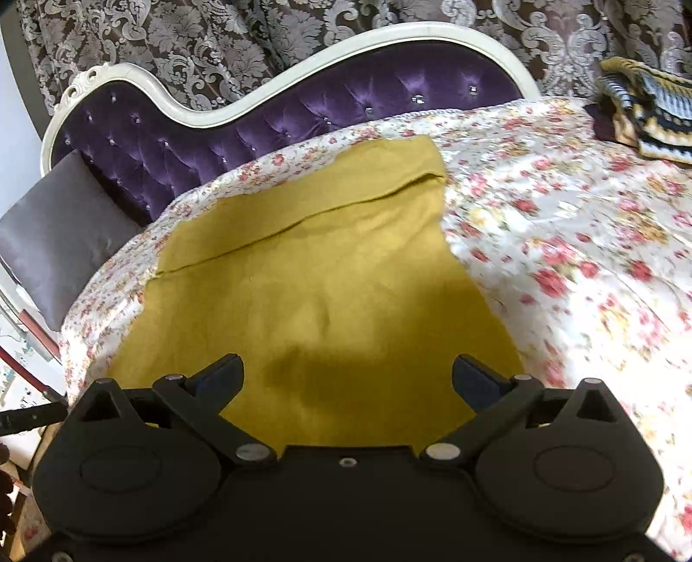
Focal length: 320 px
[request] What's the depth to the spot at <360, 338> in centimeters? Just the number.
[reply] 18.7
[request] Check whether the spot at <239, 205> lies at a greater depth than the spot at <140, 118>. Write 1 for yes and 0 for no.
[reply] 0
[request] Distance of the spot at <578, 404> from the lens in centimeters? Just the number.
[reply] 6.3
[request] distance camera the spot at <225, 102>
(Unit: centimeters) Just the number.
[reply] 65.6
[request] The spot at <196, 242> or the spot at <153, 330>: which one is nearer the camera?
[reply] spot at <153, 330>
